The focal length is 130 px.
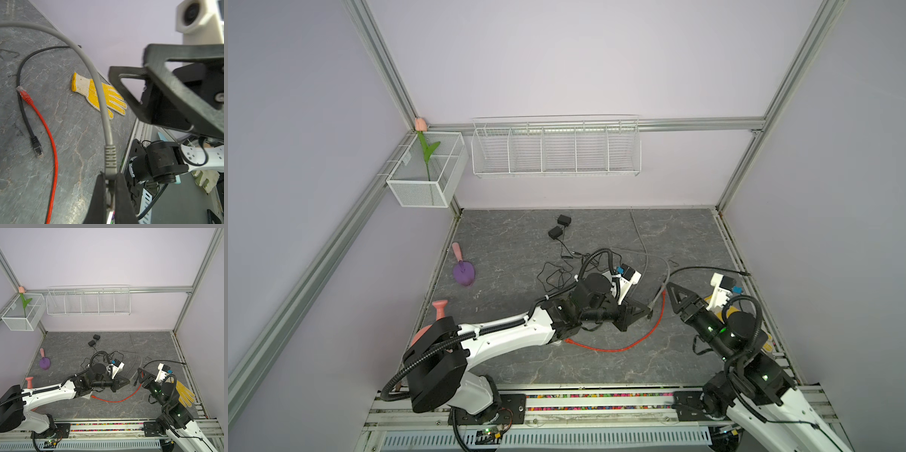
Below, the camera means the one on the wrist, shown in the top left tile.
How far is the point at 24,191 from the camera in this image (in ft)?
0.698

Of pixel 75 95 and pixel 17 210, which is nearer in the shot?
pixel 17 210

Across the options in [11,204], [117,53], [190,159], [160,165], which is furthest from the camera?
[117,53]

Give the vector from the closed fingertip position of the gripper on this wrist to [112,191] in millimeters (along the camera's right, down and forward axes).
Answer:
(4, -4, -17)

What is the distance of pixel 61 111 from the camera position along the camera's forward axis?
327 millimetres

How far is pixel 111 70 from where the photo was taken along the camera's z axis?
0.434ft

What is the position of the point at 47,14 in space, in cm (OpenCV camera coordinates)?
(-26.0, -36.6, 49.3)

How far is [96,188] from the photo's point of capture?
0.246ft

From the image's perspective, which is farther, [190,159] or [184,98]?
[190,159]

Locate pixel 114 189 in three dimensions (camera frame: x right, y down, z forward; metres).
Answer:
(0.001, 0.044, 0.078)

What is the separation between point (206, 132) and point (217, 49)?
0.054 m

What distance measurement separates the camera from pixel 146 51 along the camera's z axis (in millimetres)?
80

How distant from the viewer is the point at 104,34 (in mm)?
500

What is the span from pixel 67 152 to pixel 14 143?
4.14 inches

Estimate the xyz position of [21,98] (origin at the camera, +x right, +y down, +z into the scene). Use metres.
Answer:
(-0.206, -0.030, 0.281)

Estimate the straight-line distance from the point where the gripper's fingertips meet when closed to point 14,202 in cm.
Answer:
20.5

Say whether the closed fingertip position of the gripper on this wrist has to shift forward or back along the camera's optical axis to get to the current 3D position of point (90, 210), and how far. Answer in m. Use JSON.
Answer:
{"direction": "back", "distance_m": 0.033}

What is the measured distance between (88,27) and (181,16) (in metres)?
0.452

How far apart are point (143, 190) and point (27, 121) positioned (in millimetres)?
355

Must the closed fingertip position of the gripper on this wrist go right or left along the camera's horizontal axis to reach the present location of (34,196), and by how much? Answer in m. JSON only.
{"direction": "left", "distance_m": 0.132}

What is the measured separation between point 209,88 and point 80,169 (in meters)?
0.279

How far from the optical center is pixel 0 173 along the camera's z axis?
8.03 inches

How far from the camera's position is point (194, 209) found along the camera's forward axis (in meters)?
0.481

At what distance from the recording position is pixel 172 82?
0.083m

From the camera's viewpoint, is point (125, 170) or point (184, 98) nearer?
point (184, 98)

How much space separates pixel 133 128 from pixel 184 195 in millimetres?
297

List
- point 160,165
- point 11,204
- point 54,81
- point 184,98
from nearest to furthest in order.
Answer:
point 184,98 → point 11,204 → point 160,165 → point 54,81
